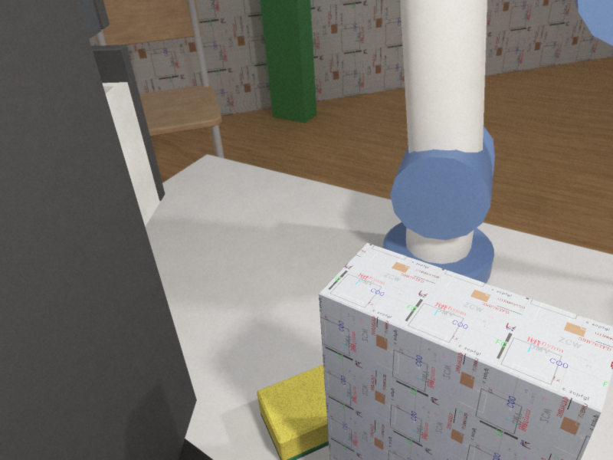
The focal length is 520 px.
Looking at this photo, would you say the point at (172,362) is nearer to the camera than the point at (562,356)? Return a boolean. Answer: false
Checking: how far is the point at (165,353) from my camera right now? Answer: Seen from the camera, the point at (165,353) lies at a depth of 0.437 meters.
How far is the point at (33,40) from where the picture was taken? Answer: The z-distance from the camera to the point at (33,40) is 0.263 meters.
How far away does the point at (529,315) sit from the point where this was shot? Answer: From where the picture was taken, the point at (529,315) is about 0.281 meters away.
Estimate the distance from the camera to the point at (349,438). Answer: Judging by eye, the point at (349,438) is 0.374 meters from the camera.
What is the distance between the point at (33,40) and the point at (165,353), measured point to point? Answer: The point at (33,40) and the point at (165,353) are 0.267 meters apart.
